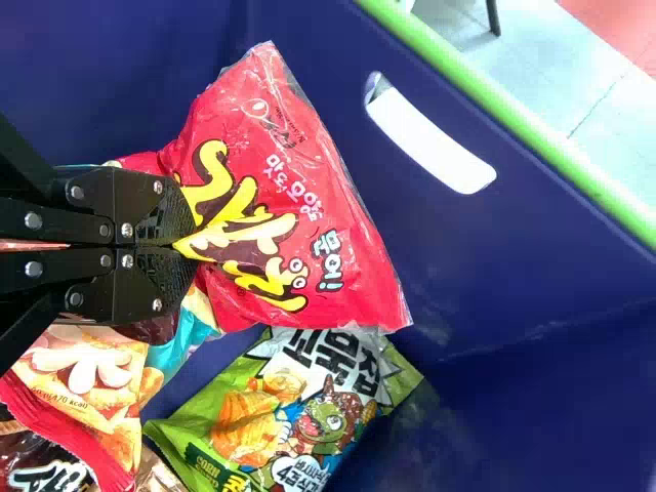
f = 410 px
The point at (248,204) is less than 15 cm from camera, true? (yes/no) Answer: No.
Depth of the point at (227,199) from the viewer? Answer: 20.7 cm.
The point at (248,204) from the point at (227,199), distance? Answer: 1.1 cm.
